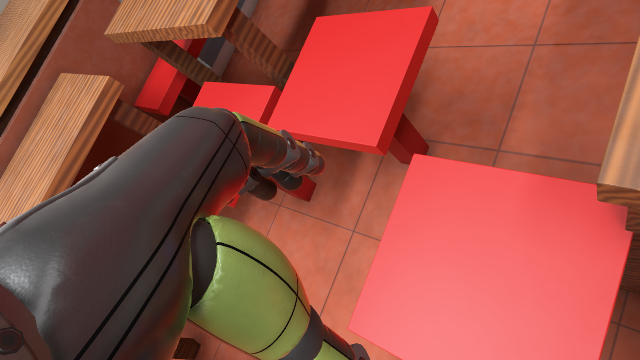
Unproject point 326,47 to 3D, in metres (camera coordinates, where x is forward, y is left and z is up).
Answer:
(1.049, -0.017, 0.355)

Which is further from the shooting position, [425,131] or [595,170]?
[425,131]

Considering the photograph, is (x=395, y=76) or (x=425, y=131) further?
(x=425, y=131)

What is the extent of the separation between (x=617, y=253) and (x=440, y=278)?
0.811 feet

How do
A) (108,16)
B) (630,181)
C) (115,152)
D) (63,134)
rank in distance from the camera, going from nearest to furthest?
1. (630,181)
2. (63,134)
3. (108,16)
4. (115,152)

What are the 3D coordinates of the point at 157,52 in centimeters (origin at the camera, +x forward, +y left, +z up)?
(136.7, 56.7, 44.5)

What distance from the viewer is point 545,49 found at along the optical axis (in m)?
1.235

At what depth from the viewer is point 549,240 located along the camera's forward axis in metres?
0.590

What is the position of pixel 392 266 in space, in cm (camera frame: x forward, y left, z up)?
(71.4, -13.2, -15.8)

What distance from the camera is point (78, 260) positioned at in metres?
0.070

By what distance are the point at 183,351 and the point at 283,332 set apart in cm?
162.6

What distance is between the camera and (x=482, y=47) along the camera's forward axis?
1.366 meters

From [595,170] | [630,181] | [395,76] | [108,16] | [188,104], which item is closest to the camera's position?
[630,181]

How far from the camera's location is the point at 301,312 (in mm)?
114

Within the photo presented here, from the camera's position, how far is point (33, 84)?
4.395 feet

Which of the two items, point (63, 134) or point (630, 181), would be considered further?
point (63, 134)

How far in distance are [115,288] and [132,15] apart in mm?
1344

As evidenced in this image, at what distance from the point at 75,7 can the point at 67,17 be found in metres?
0.048

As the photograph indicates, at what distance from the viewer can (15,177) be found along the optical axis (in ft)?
4.056

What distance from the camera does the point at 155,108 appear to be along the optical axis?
4.834 ft

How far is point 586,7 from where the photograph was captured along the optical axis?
1212 millimetres

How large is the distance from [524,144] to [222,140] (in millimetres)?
1223

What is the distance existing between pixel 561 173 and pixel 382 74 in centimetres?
59.3
